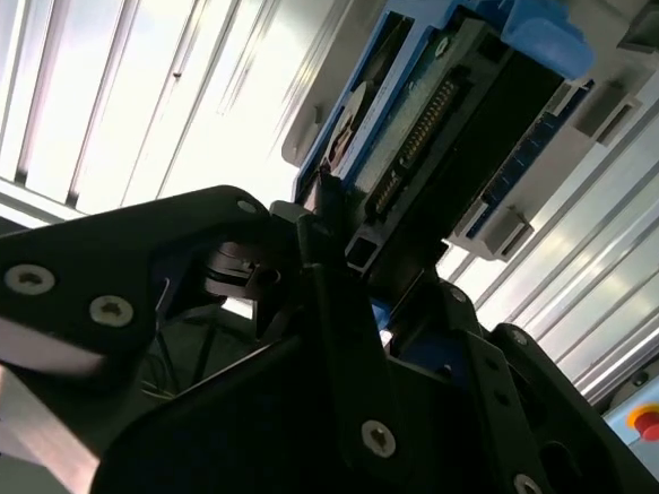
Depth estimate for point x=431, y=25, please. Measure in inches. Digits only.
5.2
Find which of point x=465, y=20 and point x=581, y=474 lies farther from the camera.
point x=465, y=20
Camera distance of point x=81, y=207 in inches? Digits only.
14.5
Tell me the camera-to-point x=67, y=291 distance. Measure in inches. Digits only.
2.6
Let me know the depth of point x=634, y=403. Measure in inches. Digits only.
17.2
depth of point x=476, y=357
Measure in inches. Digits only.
3.7
